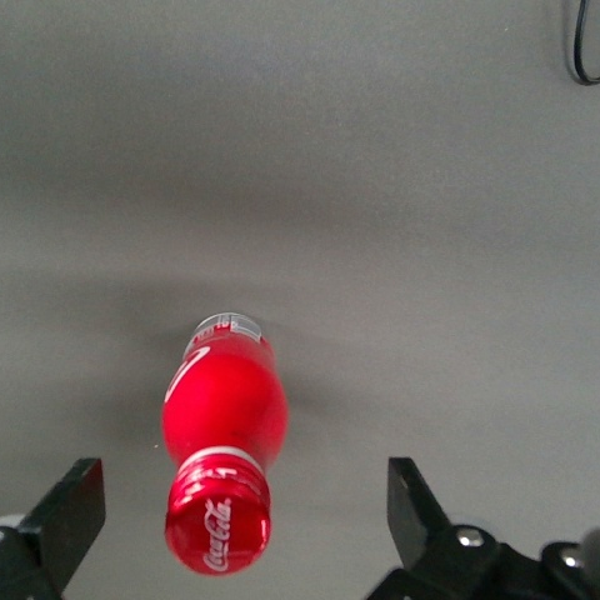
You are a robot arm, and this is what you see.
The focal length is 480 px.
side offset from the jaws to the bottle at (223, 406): Left 0.7 cm
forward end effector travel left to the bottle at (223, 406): 1.8 cm
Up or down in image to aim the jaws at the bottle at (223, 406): Up
